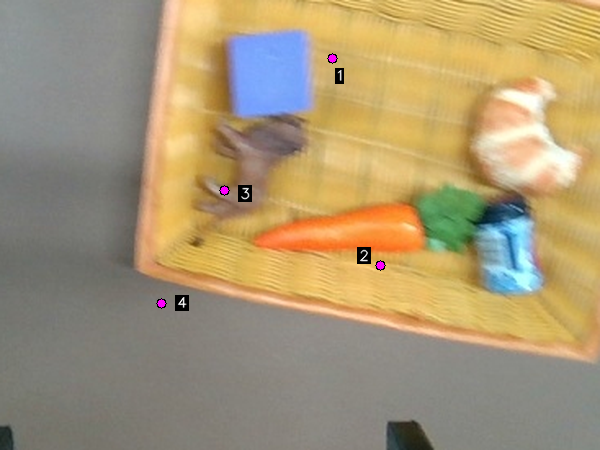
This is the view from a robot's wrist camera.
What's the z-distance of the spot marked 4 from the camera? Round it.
0.57 m
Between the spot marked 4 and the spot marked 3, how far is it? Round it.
0.12 m
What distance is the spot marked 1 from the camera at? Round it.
0.54 m
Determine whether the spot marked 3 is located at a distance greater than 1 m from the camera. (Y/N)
N
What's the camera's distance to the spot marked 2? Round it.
0.57 m
